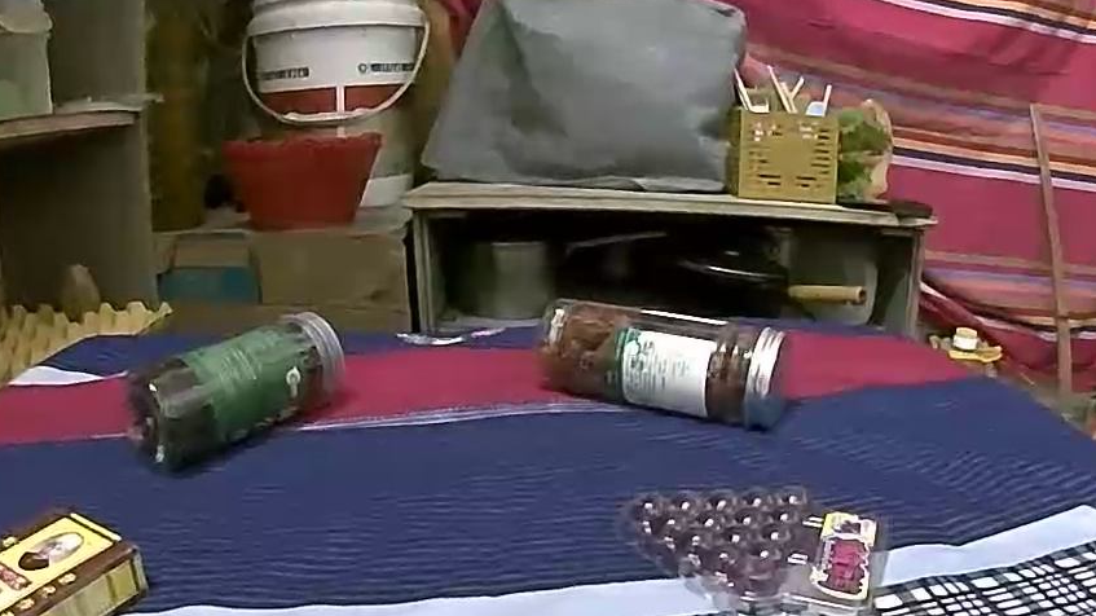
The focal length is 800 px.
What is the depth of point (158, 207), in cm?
99.4
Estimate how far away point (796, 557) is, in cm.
30.8
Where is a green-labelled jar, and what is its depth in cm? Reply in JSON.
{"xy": [233, 387], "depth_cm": 41.0}
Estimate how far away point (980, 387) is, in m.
0.49
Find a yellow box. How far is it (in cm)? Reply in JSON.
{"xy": [1, 615], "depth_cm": 23.4}
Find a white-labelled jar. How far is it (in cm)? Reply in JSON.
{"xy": [663, 361], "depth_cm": 45.4}
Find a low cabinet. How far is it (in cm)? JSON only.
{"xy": [663, 247], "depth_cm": 122.6}
